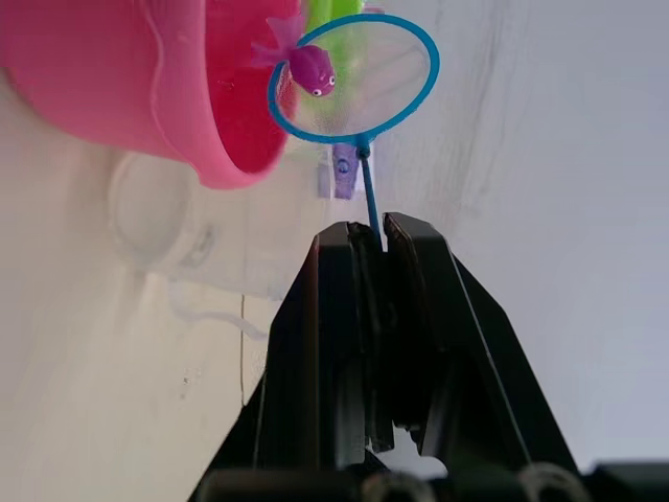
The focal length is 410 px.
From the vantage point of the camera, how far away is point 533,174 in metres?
0.663

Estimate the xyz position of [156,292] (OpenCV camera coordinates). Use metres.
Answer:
(-0.118, 0.029, 0.269)

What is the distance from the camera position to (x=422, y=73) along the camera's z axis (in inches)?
7.05

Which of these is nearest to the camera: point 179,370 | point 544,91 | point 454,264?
point 454,264

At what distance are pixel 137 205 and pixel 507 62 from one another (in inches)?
23.62

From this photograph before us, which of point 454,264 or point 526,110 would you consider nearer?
point 454,264

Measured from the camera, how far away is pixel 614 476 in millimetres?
50

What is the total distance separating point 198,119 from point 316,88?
0.064 meters

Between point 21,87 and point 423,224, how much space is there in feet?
0.515

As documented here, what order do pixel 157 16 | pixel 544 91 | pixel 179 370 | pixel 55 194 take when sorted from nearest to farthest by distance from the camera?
pixel 157 16 → pixel 55 194 → pixel 179 370 → pixel 544 91

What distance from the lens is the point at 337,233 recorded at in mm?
81

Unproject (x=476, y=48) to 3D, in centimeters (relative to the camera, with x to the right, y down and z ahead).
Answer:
(21.8, -30.9, 62.6)

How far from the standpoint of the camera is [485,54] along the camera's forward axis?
625mm

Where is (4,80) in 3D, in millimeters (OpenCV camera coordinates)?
(-117, -60, 143)

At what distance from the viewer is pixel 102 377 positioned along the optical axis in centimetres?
24.0

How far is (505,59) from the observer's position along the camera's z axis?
2.033 feet

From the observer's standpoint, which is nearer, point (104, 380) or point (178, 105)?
point (178, 105)

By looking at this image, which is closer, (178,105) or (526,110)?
(178,105)

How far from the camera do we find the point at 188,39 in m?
0.116

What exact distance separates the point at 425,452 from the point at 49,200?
0.193 meters

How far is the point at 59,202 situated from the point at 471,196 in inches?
25.02

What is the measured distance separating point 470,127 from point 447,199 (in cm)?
12.6

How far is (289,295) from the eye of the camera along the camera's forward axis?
0.070m
